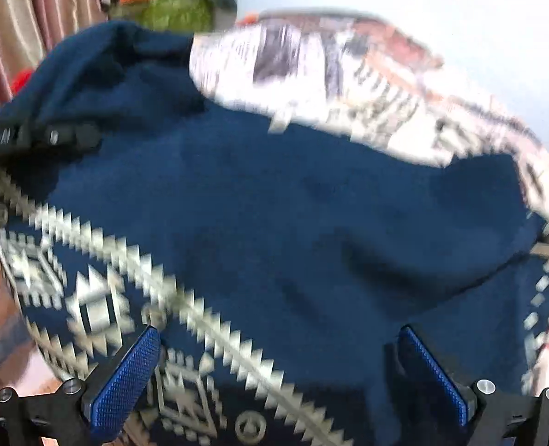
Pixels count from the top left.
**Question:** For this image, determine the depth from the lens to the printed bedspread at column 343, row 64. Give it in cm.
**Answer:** 38.5 cm

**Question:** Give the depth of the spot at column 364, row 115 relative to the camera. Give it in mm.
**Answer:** 255 mm

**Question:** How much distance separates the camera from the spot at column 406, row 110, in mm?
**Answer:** 276 mm

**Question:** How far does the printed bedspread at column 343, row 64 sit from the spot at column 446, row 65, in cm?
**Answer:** 23.1 cm

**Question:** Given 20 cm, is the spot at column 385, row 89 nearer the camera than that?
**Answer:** no

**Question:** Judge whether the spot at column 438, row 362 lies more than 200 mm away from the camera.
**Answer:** no

